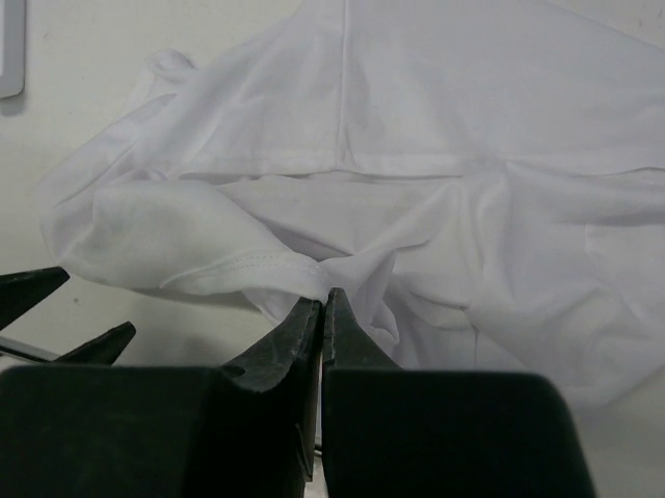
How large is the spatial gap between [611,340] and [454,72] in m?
0.208

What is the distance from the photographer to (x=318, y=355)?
85mm

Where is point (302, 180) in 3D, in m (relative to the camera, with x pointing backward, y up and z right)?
(-0.302, 0.049, -0.029)

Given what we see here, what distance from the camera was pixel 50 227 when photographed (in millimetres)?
307

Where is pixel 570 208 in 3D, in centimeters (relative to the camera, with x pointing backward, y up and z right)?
(-26.0, 2.5, 14.8)

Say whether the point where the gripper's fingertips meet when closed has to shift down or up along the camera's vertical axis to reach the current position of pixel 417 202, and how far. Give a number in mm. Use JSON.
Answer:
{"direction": "up", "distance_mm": 49}

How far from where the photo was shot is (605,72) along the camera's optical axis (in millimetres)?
276

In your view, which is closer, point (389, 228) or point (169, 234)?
point (169, 234)

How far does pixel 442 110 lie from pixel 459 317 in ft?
0.487

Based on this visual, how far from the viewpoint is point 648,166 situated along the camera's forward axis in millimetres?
263

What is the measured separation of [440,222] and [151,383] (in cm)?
25.2

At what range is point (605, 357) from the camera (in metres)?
0.244

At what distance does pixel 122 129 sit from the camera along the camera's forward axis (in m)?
0.324

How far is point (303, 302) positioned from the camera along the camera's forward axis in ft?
0.408

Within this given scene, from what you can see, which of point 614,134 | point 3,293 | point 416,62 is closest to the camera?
point 3,293

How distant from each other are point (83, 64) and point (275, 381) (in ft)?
1.365

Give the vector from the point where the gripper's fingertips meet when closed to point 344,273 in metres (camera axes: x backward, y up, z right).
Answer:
(-0.040, 0.006, 0.007)

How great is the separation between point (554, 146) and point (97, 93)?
1.235 feet

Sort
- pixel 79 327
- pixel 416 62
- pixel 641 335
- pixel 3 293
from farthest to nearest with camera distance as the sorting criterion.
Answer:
pixel 79 327 > pixel 416 62 > pixel 641 335 > pixel 3 293

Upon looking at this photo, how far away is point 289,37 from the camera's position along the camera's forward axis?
1.075 ft

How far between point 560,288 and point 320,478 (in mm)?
225

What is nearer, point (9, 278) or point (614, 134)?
point (9, 278)

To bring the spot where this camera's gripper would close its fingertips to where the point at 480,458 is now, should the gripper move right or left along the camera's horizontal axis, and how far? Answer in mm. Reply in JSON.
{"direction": "right", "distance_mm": 16}

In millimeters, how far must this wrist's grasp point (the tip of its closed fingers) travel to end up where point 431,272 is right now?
133

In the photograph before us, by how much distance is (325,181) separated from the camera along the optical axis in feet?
0.986

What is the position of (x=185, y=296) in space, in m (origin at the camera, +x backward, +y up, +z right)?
(-0.312, -0.038, -0.120)

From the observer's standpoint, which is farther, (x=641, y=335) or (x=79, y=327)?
(x=79, y=327)
